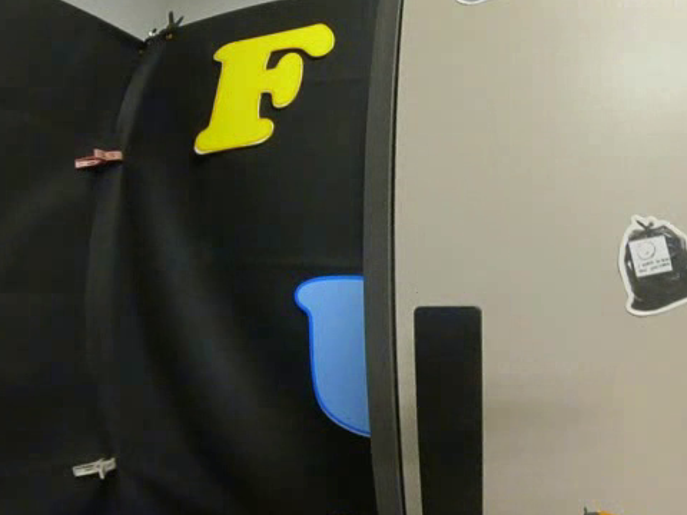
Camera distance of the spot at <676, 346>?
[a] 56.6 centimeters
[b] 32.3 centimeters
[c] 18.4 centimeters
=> c
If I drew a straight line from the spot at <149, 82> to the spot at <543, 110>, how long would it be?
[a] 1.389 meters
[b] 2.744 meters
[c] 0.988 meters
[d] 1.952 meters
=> c
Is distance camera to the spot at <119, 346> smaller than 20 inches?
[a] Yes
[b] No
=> b
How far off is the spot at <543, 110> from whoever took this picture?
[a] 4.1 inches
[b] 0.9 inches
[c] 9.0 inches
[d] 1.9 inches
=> c
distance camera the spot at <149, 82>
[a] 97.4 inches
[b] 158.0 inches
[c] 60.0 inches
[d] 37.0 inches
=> d
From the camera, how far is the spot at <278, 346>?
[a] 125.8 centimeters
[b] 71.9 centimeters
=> b
